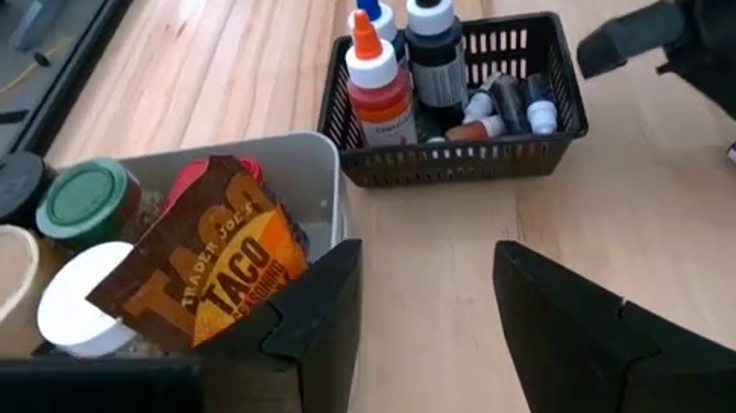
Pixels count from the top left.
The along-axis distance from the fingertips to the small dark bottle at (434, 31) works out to twenty centimetres.
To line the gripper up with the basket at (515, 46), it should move eight centimetres to the right and three centimetres up.
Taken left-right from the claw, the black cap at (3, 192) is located nineteen centimetres to the left.
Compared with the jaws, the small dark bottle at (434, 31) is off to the right.
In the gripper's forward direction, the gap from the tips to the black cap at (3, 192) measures twelve centimetres.
